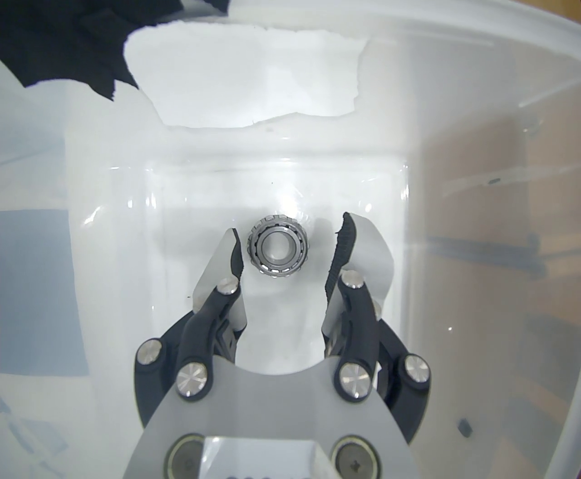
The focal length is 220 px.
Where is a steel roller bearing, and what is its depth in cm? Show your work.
Position in the image: (277, 240)
Opposite edges: (277, 215), (277, 276)
Apparent size = 276 − 215 = 61 px
Actual size ≈ 3.7 cm
Depth = focal length × actual size / apparent size = 220 × 3.7 / 61 = 13.3 cm
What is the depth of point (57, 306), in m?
0.133
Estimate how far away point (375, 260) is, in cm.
9.6
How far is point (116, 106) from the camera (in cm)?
7.7
